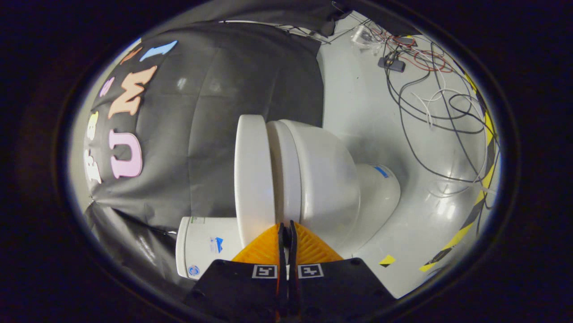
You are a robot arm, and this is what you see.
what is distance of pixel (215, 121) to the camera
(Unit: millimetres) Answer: 565 millimeters
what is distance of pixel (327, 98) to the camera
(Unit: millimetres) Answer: 793 millimeters
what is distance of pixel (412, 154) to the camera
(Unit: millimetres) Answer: 366 millimeters
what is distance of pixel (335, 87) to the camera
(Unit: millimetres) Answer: 714 millimeters
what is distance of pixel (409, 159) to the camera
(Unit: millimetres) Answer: 375 millimeters
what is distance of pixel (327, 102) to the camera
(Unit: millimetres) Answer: 796 millimeters
